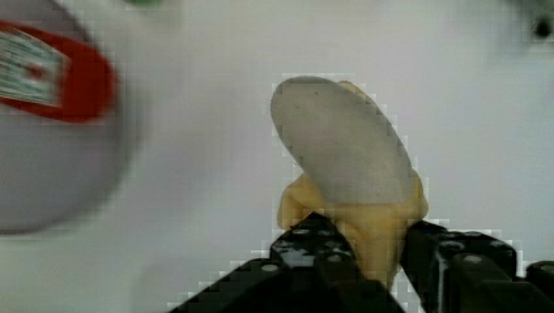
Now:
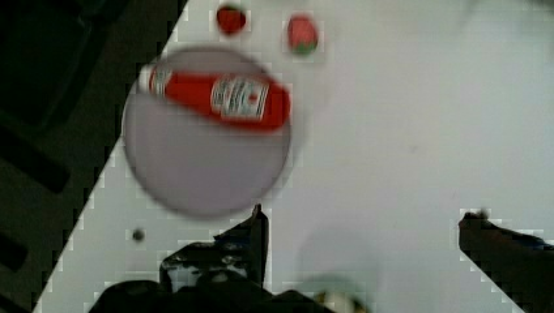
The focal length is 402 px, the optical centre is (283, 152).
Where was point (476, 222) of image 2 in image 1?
on the gripper
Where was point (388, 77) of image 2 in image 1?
out of view
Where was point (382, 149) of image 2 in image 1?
out of view
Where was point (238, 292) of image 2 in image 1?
on the gripper
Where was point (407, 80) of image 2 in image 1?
out of view
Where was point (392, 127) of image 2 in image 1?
out of view
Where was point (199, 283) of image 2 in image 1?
on the gripper
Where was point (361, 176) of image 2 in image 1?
out of view
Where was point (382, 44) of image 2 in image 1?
out of view
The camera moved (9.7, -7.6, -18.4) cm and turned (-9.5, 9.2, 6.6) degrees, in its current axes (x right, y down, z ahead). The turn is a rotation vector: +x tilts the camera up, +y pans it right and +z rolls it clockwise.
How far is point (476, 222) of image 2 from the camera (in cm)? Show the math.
Same point in image 1: it moves with the camera, so can't triangulate
Estimated depth ≈ 15.7 cm
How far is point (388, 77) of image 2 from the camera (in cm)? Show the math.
Same point in image 1: out of view, so can't triangulate
Estimated depth ≈ 59.9 cm
